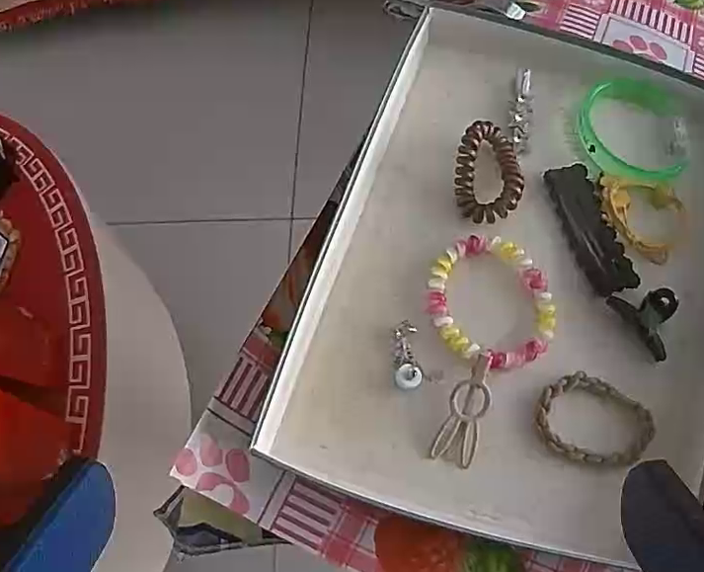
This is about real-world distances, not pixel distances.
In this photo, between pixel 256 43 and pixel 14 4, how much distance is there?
0.56m

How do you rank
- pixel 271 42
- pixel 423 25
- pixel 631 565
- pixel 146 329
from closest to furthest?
pixel 631 565 → pixel 423 25 → pixel 146 329 → pixel 271 42

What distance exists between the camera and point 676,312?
0.30 metres

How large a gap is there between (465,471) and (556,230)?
0.14 metres

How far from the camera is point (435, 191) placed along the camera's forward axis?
337mm

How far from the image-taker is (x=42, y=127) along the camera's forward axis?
1.08 metres

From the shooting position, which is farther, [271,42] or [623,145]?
[271,42]

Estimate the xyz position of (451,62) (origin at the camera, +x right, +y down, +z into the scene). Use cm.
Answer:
(6.4, -14.5, 37.3)

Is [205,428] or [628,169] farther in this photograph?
[628,169]

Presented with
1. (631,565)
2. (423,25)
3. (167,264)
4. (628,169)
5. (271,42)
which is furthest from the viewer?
(271,42)

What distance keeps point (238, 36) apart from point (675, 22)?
901mm

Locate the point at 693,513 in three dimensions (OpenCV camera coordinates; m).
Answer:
(0.056, 0.038, 0.084)

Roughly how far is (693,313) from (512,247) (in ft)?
0.36

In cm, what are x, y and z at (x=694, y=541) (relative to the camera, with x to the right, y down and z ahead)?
(5.3, 4.0, 7.8)

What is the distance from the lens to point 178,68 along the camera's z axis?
1088 millimetres

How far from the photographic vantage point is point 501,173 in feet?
1.11

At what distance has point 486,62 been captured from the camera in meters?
0.37

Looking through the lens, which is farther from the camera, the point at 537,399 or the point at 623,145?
the point at 623,145

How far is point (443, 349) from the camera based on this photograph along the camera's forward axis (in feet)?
0.99

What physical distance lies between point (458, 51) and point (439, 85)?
3.2 centimetres

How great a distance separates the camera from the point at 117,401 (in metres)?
0.54

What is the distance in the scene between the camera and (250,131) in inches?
40.33

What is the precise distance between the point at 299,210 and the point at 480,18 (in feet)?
2.08
